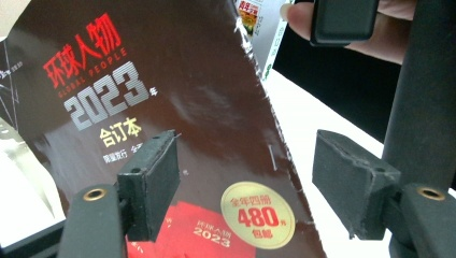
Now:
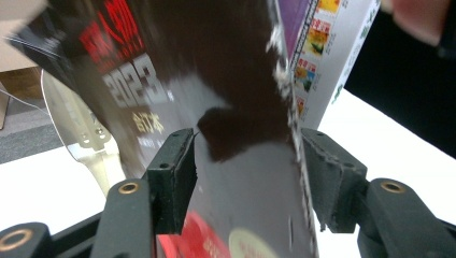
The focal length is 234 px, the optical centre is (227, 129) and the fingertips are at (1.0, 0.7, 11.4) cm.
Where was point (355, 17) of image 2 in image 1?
[278, 2]
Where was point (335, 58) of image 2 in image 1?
[263, 40]
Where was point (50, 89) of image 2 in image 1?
out of view
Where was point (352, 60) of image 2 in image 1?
[277, 42]
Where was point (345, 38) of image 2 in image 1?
[271, 19]
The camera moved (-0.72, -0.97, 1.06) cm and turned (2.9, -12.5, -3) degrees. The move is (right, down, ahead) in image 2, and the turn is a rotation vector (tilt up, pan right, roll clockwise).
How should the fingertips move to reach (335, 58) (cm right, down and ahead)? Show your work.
In image 1: (263, 40)
Lens distortion: small
Without the rotation = (263, 40) rotated by (-2.9, 12.5, 3) degrees = (321, 52)
Shift in x = 321 − 335 = -14 px
Pixels from centre = 321 − 227 = 94 px
Depth = (focal length × move right − pixels from centre × move ahead) ÷ shift = (234 × (-0.72) − 94 × 1.06) ÷ (-14) = (-168.48 − 99.64) ÷ (-14) = -268.12 ÷ (-14) = 19.2 cm
Right of the camera = (x − centre x) × depth ÷ focal length = (335 − 227) × 19.2 ÷ 234 = 8.9 cm
Down from the camera = (y − centre y) × depth ÷ focal length = (58 − 129) × 19.2 ÷ 234 = -5.8 cm
From the fingertips = (right, down, depth) − fingertips = (8.9, -5.8, 19.2) − (1.0, 0.7, 11.4) = (7.9, -6.5, 7.8) cm
Between the fingers? no
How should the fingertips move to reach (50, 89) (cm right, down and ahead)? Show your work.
In image 1: out of view, so can't triangulate
Depth by eye ≈ 17.7 cm
Right of the camera ≈ -13.6 cm
Down from the camera ≈ -3.0 cm
From the fingertips = (right, down, depth) − fingertips = (-13.6, -3.0, 17.7) − (1.0, 0.7, 11.4) = (-14.6, -3.7, 6.3) cm
Between the fingers? no
